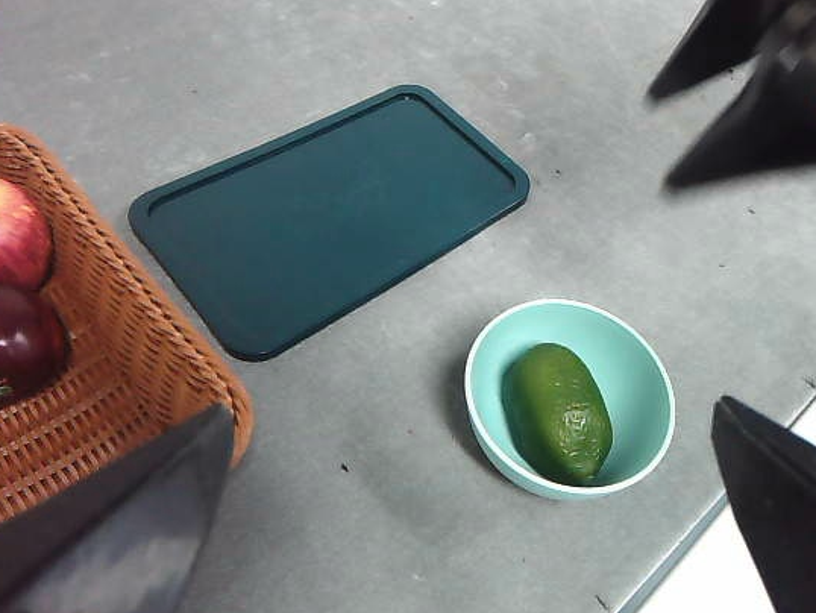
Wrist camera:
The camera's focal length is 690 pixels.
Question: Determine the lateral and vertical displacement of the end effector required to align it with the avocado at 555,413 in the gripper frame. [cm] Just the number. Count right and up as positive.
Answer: +4.4, -14.9

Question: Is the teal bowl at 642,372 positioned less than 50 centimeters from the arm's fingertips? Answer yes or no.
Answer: yes

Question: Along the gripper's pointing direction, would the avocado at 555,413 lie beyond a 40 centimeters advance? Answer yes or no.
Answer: no

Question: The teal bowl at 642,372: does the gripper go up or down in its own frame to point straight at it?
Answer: down

